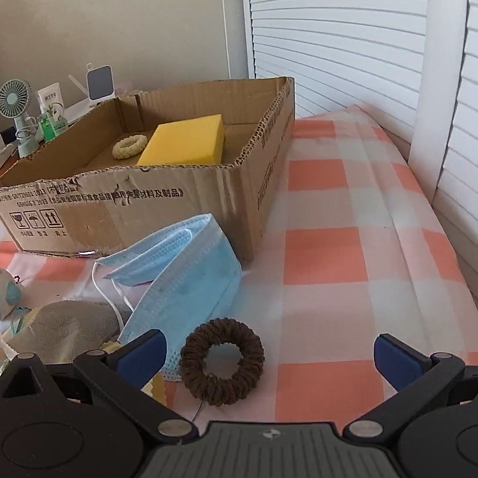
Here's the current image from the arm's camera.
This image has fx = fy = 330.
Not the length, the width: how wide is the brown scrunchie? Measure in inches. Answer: ~1.6 inches
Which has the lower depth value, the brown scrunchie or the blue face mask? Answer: The brown scrunchie
